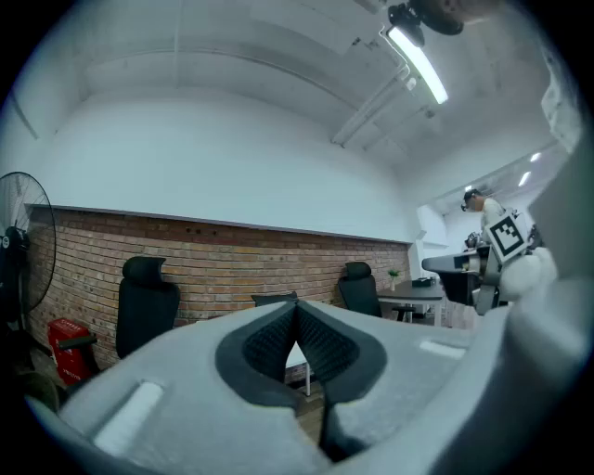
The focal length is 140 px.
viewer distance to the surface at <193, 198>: 78 centimeters
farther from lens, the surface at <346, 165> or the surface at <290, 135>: the surface at <346, 165>
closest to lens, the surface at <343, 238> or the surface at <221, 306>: the surface at <221, 306>
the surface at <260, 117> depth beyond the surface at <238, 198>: 23 centimeters
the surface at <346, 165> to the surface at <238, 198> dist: 143 centimeters
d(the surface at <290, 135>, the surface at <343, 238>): 126 centimeters
